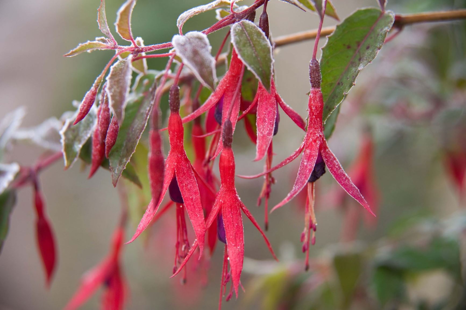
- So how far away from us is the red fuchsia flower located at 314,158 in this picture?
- Its depth is about 138 mm.
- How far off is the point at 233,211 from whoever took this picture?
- 139 mm.
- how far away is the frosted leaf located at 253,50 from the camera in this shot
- Roughly 136 mm.
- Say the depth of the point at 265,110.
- Roughly 142 mm from the viewpoint.
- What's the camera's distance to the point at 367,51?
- It's about 159 mm away.
